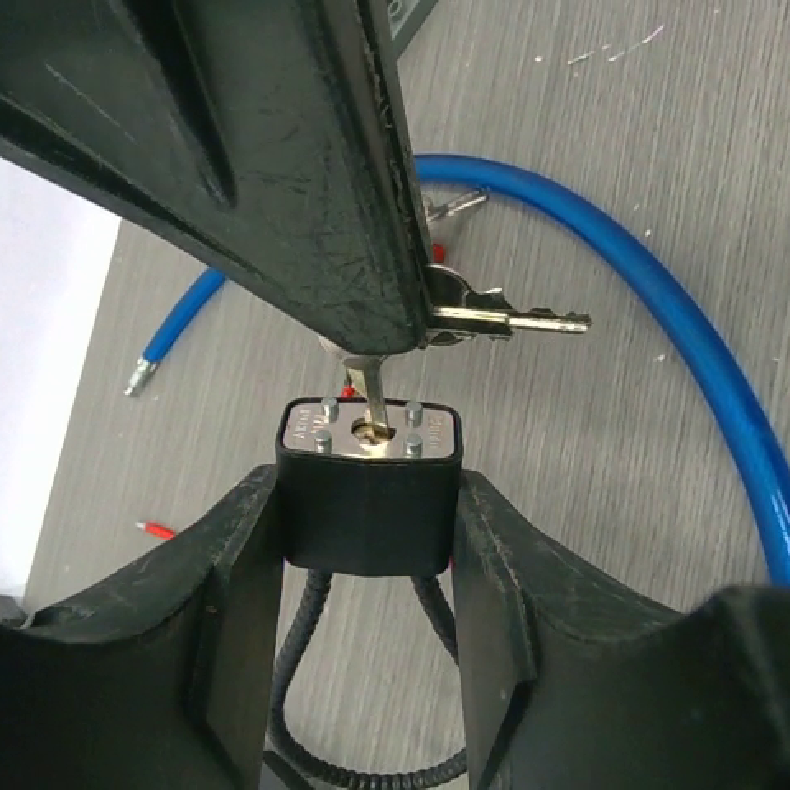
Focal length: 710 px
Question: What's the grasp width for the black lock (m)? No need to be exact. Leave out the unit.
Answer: 0.03

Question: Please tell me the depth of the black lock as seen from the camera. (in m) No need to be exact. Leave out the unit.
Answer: 0.12

